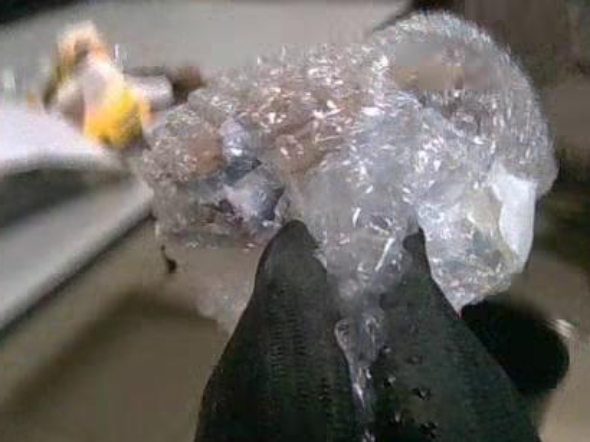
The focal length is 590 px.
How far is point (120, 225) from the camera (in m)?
0.421
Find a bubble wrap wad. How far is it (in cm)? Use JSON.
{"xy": [400, 131], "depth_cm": 10.9}
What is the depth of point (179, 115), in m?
0.133
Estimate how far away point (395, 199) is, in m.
0.099
